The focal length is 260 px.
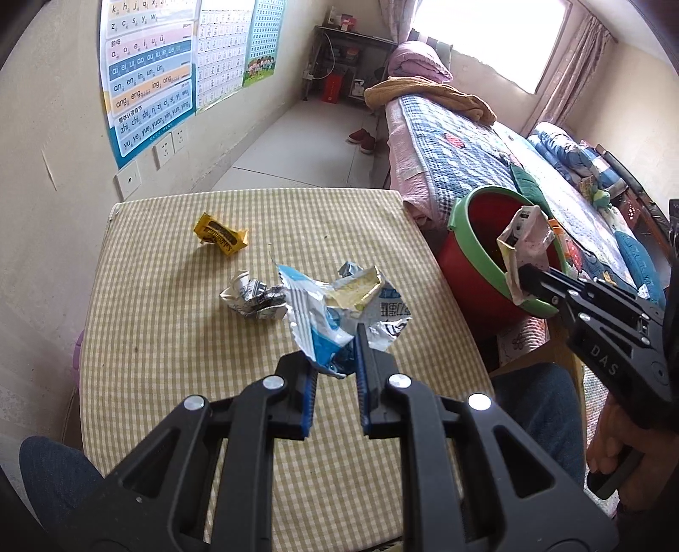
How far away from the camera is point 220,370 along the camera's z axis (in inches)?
9.68

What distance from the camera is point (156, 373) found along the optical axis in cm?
22.1

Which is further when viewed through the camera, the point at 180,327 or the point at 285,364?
the point at 180,327

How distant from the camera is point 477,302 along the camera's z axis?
34.2 cm

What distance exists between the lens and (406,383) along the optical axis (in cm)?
7.3

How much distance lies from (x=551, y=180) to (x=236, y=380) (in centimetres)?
157.6

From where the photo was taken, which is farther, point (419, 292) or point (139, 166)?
point (139, 166)

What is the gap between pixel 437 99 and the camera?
3.690ft

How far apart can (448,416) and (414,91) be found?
149.0 cm

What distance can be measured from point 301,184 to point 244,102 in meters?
0.537

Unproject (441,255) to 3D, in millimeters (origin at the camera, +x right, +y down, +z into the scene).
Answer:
(179, -19, 424)

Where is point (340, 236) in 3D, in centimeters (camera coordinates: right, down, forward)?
(0.5, -4.6, 40.2)

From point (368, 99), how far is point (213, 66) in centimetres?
89.3

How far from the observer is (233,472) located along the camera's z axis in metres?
0.040

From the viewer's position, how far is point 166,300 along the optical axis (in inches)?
10.82

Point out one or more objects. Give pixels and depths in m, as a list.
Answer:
- crumpled silver-and-black wrapper (253, 297): 0.266 m
- torn blue-and-white wrapper (340, 306): 0.114 m
- checked tablecloth (170, 340): 0.249 m
- yellow packet (221, 240): 0.309 m

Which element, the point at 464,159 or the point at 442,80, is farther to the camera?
the point at 442,80

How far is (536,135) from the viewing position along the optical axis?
1540 mm
